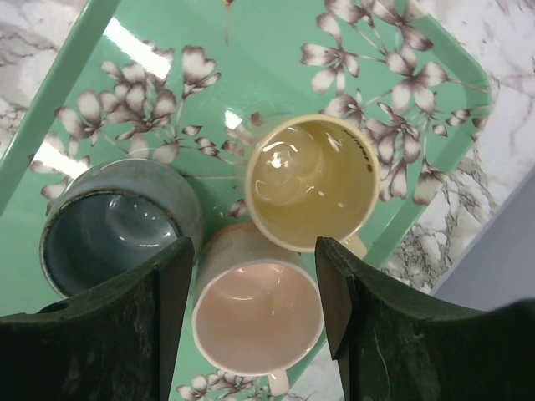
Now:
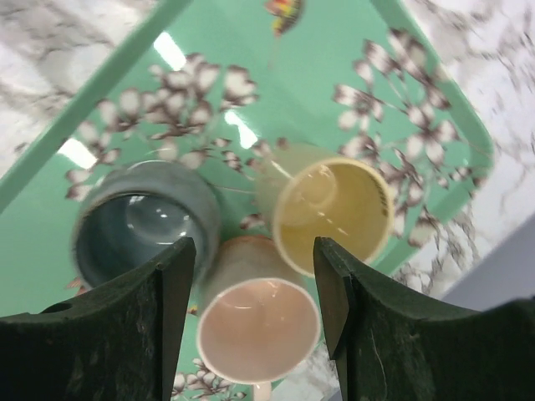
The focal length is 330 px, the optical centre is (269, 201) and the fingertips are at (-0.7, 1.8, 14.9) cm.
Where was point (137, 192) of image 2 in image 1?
[99, 191]
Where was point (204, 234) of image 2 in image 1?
[178, 224]
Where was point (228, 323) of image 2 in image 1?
[227, 314]
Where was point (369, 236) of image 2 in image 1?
[362, 201]
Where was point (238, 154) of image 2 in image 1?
[212, 139]
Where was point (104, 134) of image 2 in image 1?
[70, 143]
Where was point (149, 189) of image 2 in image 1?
[110, 186]
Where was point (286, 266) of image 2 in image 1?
[278, 247]
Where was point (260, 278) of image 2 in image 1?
[254, 263]
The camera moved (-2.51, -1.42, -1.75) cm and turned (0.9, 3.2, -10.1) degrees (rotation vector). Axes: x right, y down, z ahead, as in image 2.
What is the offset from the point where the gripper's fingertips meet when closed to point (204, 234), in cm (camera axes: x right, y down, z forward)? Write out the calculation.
Same point in image 1: (178, 224)
Lens distortion: small
Corrected for the turn = (178, 224) rotated by (-0.9, -3.2, 10.1) degrees = (155, 211)
Parallax in x = 155 - 204 = -49 px
Pixels from centre = 155 - 269 = -114 px
Depth = (focal length × move right - pixels from centre × move ahead) / parallax = (330 × (-2.51) - (-114) × (-1.75)) / (-49) = (-828.3 - 199.5) / (-49) = -1027.8 / (-49) = 21.0 cm
Right of the camera = (x - centre x) × depth / focal length = (204 - 269) × 21.0 / 330 = -4.1 cm
Down from the camera = (y - centre y) × depth / focal length = (234 - 201) × 21.0 / 330 = 2.1 cm
From the fingertips = (right, down, depth) - fingertips = (-4.1, 2.1, 21.0) - (-0.7, 1.8, 14.9) = (-3.4, 0.3, 6.1) cm
Between the fingers? no
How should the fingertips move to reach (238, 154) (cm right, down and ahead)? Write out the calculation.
Same point in image 1: (212, 139)
Lens distortion: small
Corrected for the turn = (212, 139) rotated by (-0.9, -3.2, 10.1) degrees = (205, 133)
Parallax in x = 205 - 238 = -33 px
Pixels from centre = 205 - 269 = -64 px
Depth = (focal length × move right - pixels from centre × move ahead) / parallax = (330 × (-2.51) - (-64) × (-1.75)) / (-33) = (-828.3 - 112) / (-33) = -940.3 / (-33) = 28.5 cm
Right of the camera = (x - centre x) × depth / focal length = (238 - 269) × 28.5 / 330 = -2.7 cm
Down from the camera = (y - centre y) × depth / focal length = (154 - 201) × 28.5 / 330 = -4.1 cm
From the fingertips = (right, down, depth) - fingertips = (-2.7, -4.1, 28.5) - (-0.7, 1.8, 14.9) = (-2.0, -5.9, 13.6) cm
Between the fingers? no
